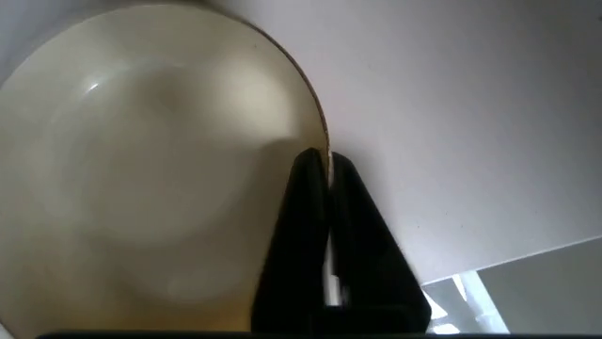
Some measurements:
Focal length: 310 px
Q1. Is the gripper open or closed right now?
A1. The gripper looks closed, with its fingertips together at the rim.

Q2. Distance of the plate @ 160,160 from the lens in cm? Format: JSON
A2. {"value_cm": 14.6}

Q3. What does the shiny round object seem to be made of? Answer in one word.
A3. Ceramic

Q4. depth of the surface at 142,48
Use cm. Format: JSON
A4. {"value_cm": 14.1}

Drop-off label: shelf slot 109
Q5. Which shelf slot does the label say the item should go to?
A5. The label says it should go to shelf slot 109.

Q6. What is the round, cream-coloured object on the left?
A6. It looks like a plate or a shallow bowl.

